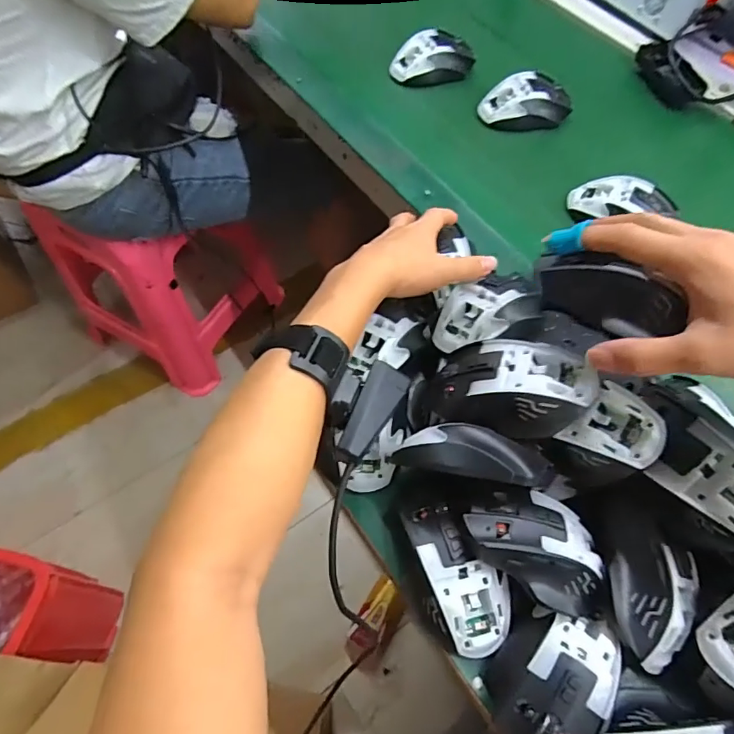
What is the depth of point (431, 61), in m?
0.65
